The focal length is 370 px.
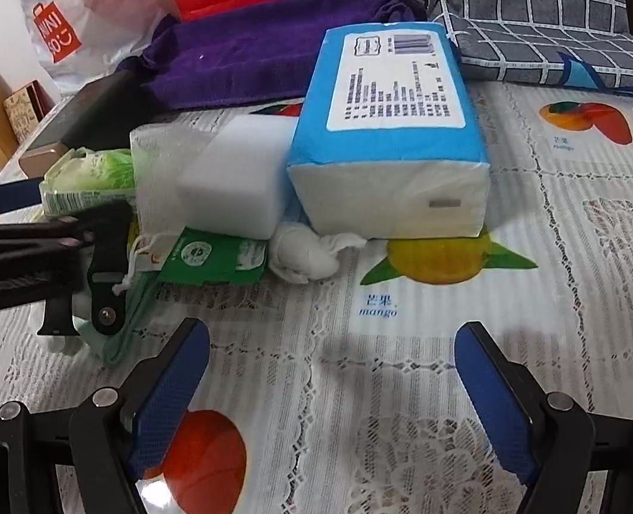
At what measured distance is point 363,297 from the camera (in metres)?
0.171

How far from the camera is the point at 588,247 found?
156 mm

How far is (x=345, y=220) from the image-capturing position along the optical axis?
0.590ft

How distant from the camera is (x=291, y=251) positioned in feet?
0.570

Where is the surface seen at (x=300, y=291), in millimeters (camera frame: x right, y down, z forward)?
(-8, 17, 181)

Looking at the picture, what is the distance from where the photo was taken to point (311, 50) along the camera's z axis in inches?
13.27

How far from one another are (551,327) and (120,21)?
587 millimetres

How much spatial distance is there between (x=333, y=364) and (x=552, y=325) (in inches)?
4.01

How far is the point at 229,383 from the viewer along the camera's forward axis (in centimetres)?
16.1

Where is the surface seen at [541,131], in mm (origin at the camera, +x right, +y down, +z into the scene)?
(158, -85, 210)

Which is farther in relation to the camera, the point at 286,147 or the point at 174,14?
the point at 174,14

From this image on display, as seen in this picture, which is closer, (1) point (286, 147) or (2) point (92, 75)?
(1) point (286, 147)

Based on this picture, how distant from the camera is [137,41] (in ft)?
1.390

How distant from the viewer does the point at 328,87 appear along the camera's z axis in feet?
0.602

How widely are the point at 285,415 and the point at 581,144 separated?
0.249m

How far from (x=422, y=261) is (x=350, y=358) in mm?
60

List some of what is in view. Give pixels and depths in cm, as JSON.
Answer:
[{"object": "blue tissue pack", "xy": [395, 120], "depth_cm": 15.4}]
